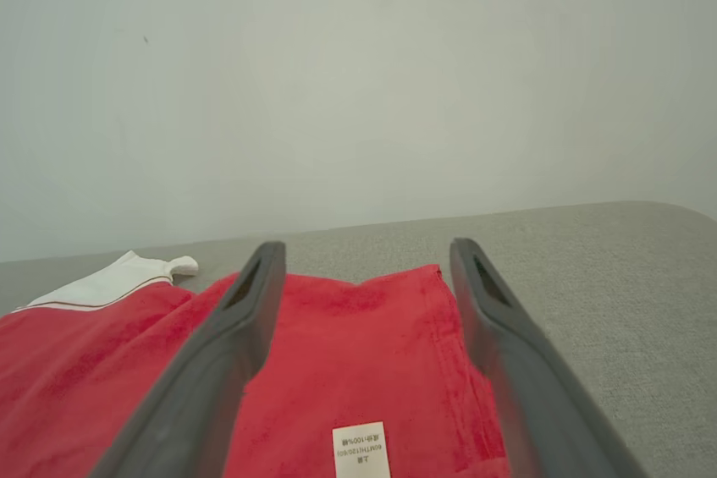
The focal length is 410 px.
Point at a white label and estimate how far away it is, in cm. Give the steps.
Position in the image: (361, 464)
Edges: (335, 465), (387, 458)
Size in the image = √((387 - 335)² + (465 - 458)²) = 52 px
Actual size ≈ 2.6 cm
Distance from the camera = focal length · actual size / size in the image = 410 · 2.6 / 52 = 20.5 cm
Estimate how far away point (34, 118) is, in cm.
61.4
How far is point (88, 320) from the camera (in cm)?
34.2
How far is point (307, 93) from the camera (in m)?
0.58
